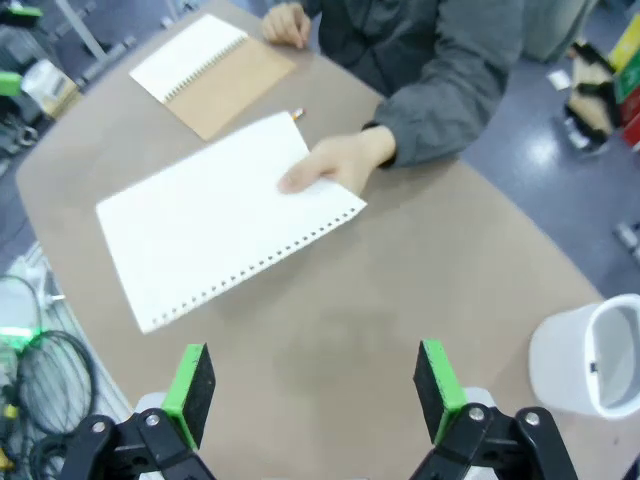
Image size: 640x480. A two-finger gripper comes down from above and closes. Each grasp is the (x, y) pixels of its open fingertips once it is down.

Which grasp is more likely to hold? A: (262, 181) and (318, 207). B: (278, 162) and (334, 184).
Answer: B

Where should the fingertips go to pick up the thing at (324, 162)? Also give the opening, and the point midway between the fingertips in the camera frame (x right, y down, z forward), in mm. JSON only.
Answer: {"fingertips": [[332, 181], [341, 134]], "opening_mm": 76, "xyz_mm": [18, -102, 387]}

